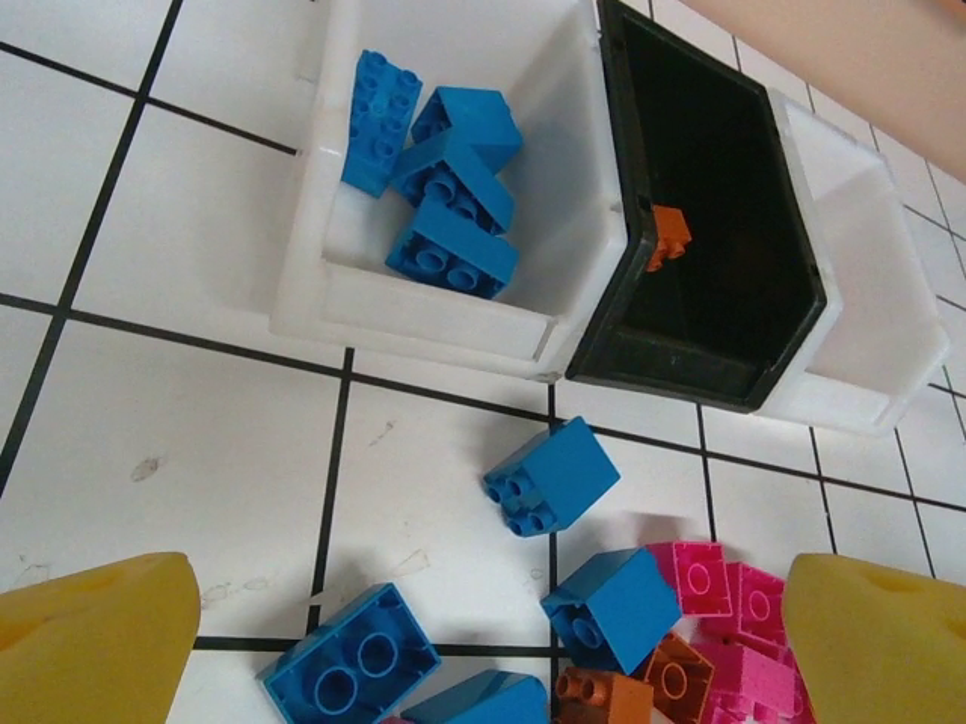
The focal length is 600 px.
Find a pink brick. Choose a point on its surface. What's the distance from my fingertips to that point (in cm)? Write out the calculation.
Where the fingertips would meet: at (489, 582), depth ≈ 9.4 cm
Pink brick: at (689, 564), depth ≈ 26.5 cm
Ahead = object depth - fingertip depth = 26.5 - 9.4 = 17.1 cm
Right of the fingertips ≈ 9.2 cm
Down from the fingertips ≈ 5.5 cm
Total distance = √(ahead² + right² + down²) = √(17.1² + 9.2² + 5.5²) = 20.2 cm
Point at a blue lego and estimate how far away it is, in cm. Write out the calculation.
Position in the image: (545, 486)
Edge pixels: (503, 513), (601, 448)
Apparent size = √((601 - 503)² + (513 - 448)²) = 118 px
Real size ≈ 4.9 cm
Distance = focal length × real size / apparent size = 600 × 4.9 / 118 = 24.9 cm
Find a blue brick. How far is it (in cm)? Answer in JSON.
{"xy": [387, 91], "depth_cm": 27.3}
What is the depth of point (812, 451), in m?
0.372
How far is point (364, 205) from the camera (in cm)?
27.2
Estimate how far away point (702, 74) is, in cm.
31.8
